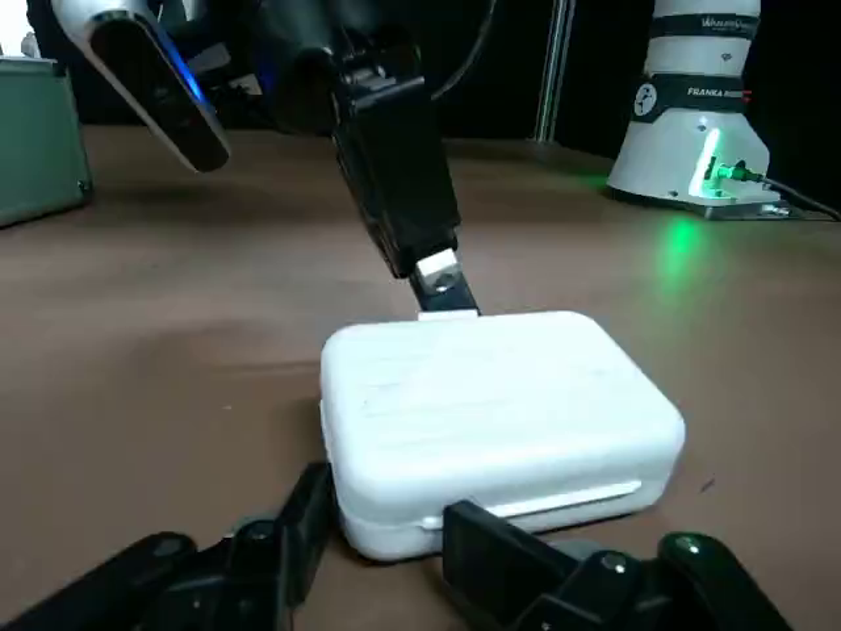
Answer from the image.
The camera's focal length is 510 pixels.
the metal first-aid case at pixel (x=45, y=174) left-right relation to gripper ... left
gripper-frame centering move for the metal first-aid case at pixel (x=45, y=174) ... 31.0 cm left; 14.0 cm up
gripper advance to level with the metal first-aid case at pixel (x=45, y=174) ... 27.9 cm
